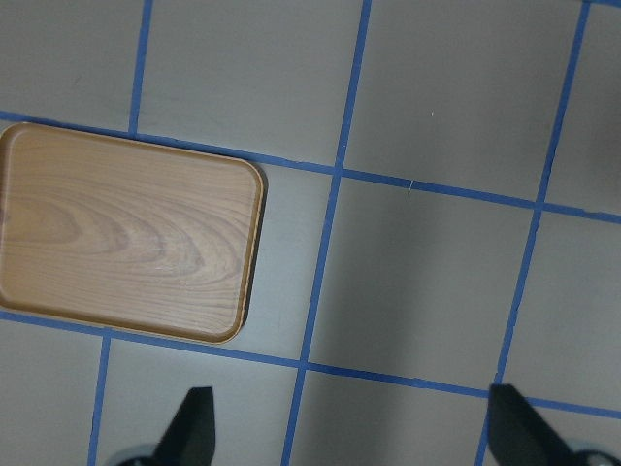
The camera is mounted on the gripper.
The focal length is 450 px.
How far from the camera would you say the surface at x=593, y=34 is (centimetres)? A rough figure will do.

51 centimeters

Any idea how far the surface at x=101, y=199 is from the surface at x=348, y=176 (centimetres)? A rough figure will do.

29 centimeters

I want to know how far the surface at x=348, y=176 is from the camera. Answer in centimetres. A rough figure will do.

53 centimeters

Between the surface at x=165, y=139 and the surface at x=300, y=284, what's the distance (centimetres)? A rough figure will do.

23 centimeters

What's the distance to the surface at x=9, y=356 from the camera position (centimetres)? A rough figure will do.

55 centimeters

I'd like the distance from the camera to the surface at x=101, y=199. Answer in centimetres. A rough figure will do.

53 centimeters

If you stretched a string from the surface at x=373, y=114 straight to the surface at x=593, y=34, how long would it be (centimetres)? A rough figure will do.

27 centimeters

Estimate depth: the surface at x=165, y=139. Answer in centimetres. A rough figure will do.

52 centimeters

